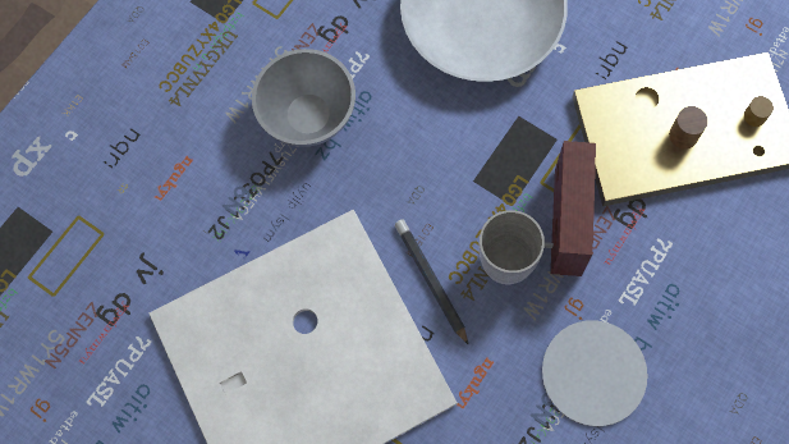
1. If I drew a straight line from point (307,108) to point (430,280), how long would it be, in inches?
8
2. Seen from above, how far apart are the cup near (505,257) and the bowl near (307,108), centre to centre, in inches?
9
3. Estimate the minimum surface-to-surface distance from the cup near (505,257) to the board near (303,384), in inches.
3
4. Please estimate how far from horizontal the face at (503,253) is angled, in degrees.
0
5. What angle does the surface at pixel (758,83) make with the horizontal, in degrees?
0
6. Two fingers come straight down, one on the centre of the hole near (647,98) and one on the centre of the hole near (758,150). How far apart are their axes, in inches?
4
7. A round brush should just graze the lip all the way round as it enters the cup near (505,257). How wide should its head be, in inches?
2
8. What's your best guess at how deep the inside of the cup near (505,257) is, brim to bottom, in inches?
3
